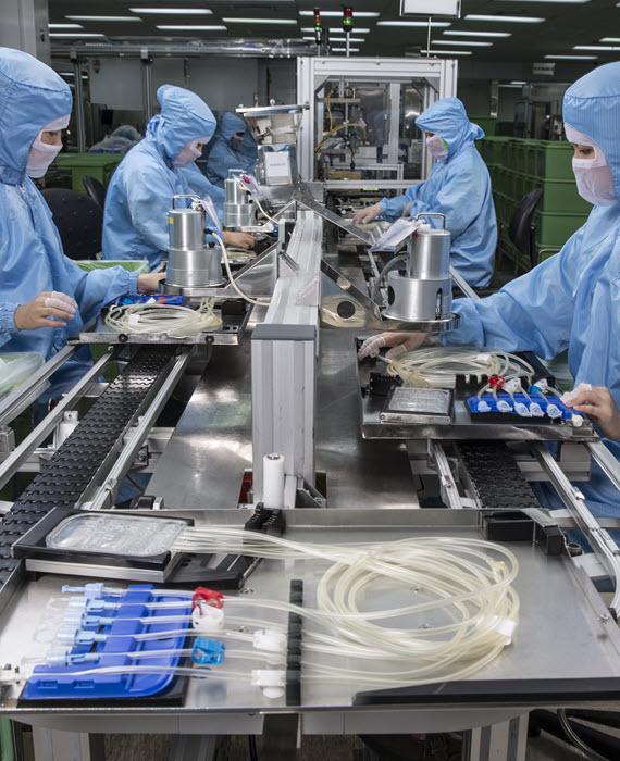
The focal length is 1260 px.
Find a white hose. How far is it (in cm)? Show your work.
Pixel: (163, 319)
Edges: (106, 319), (221, 320)
Apparent span = √((221 − 106)² + (320 − 319)²) = 115 px
Physical span ≈ 22.3 cm
Distance = focal length × physical span / apparent span = 1260 × 22.3 / 115 = 244.3 cm
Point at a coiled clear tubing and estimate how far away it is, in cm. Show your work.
Pixel: (376, 634)
Edges: (174, 549), (513, 624)
Apparent span = √((513 − 174)² + (624 − 549)²) = 347 px
Physical span ≈ 39.8 cm
Distance = focal length × physical span / apparent span = 1260 × 39.8 / 347 = 144.5 cm
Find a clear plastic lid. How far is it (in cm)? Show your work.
Pixel: (115, 534)
Edges: (46, 537), (186, 526)
Apparent span = √((186 − 46)² + (537 − 526)²) = 140 px
Physical span ≈ 17.2 cm
Distance = focal length × physical span / apparent span = 1260 × 17.2 / 140 = 154.8 cm
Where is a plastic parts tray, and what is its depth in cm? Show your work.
Pixel: (120, 644)
Edges: (22, 705), (189, 611)
Apparent span = √((189 − 22)² + (705 − 611)²) = 192 px
Physical span ≈ 20.1 cm
Distance = focal length × physical span / apparent span = 1260 × 20.1 / 192 = 131.9 cm
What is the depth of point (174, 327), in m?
2.381
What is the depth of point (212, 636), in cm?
140.6
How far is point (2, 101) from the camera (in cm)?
243.4
